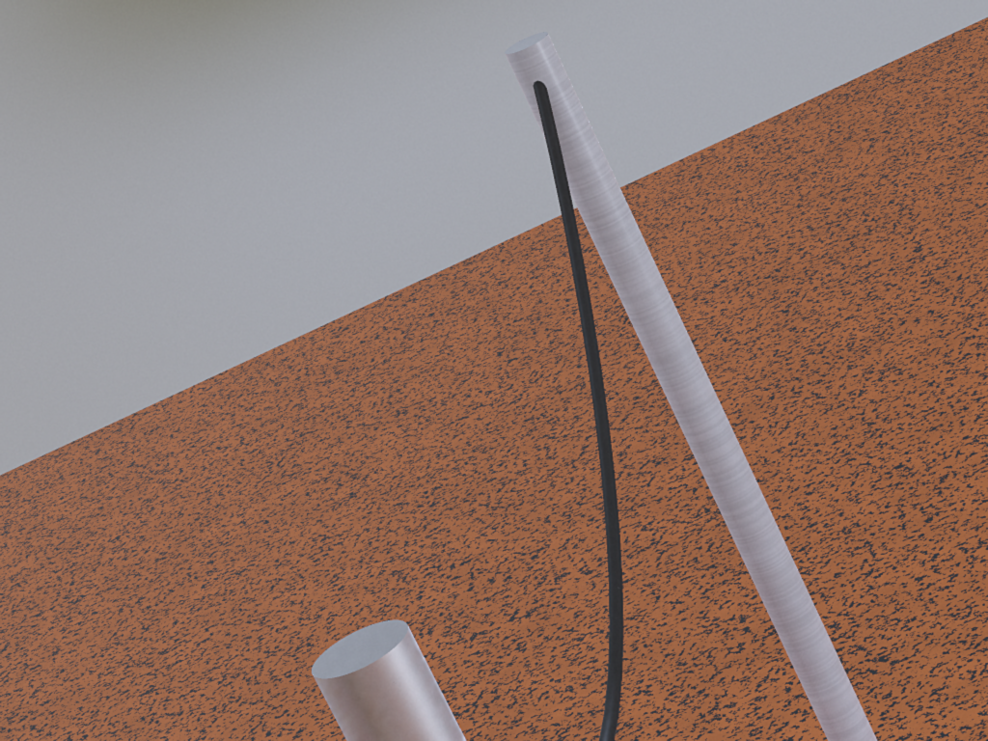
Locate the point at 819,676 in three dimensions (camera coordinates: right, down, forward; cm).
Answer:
(12.4, 11.7, 127.7)

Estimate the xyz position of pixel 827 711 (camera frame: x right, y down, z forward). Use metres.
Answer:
(0.128, 0.131, 1.282)

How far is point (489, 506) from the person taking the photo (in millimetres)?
4354

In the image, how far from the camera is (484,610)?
13.179 feet

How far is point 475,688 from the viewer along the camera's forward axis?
12.482 feet

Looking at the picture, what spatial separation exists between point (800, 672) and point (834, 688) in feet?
0.05

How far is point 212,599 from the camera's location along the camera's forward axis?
4.51m

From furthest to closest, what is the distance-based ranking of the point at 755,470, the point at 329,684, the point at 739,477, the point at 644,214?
the point at 644,214 > the point at 755,470 > the point at 739,477 > the point at 329,684

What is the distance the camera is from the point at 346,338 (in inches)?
213.03

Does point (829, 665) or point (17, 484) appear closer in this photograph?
point (829, 665)

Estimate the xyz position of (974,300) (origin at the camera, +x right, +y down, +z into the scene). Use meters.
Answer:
(0.611, -0.089, 4.248)

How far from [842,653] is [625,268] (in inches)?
89.24

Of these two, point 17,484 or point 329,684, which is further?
point 17,484

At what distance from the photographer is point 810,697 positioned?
1.28 metres

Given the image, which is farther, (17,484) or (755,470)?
(17,484)

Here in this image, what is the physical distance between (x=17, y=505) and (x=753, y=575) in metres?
4.20

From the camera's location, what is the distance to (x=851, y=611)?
3.54 m

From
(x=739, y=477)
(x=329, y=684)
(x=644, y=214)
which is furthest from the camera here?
(x=644, y=214)

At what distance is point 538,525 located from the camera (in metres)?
4.20

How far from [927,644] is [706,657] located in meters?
0.30

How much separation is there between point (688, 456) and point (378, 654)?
3319 millimetres

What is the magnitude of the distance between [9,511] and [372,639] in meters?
4.53

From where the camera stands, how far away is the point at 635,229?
122.7cm
